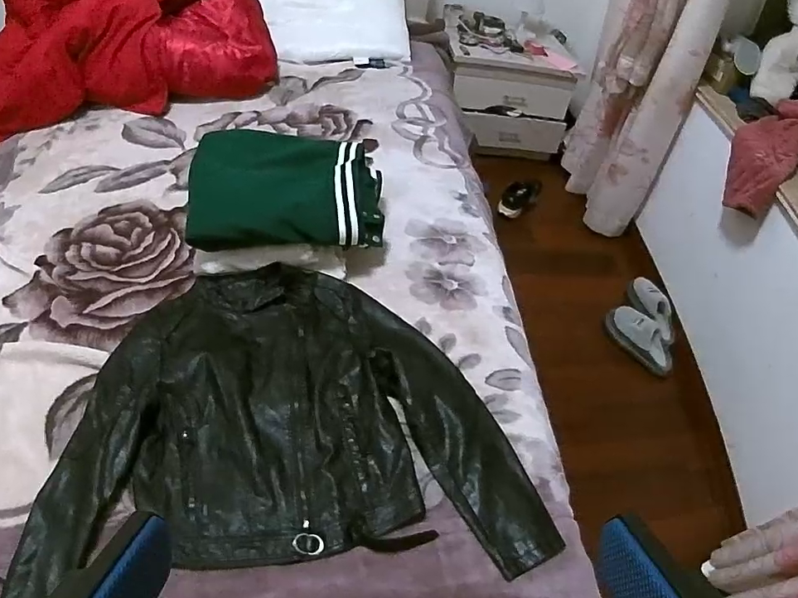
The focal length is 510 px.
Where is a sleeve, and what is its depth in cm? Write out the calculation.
Location: (461, 440)
Endpoints: (418, 448), (485, 406)
Size in pixels = √((485 − 418)² + (448 − 406)²) = 79 px
Physical size ≈ 12.0 cm
Depth = focal length × physical size ÷ size in pixels = 510 × 12.0 ÷ 79 = 77.5 cm
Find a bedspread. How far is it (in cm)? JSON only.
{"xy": [65, 241], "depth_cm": 96.6}
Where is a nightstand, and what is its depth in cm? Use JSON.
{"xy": [511, 95], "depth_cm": 168.5}
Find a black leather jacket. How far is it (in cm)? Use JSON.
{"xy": [244, 409], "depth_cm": 73.6}
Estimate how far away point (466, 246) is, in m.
0.98
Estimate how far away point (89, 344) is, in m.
0.83
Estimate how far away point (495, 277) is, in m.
0.95
